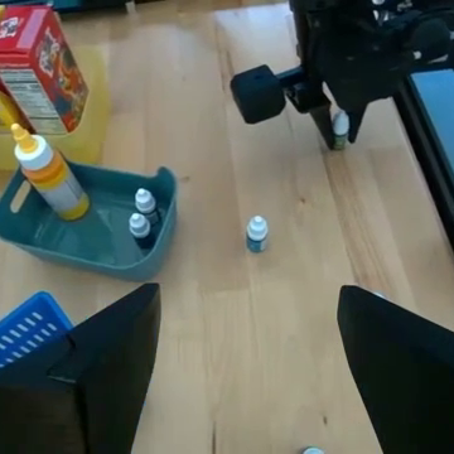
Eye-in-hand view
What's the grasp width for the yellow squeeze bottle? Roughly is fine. Close to 4 cm.
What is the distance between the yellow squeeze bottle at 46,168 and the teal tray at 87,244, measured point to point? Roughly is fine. Around 9 cm, point to point.
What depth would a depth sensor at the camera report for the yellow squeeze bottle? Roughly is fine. Approximately 35 cm.
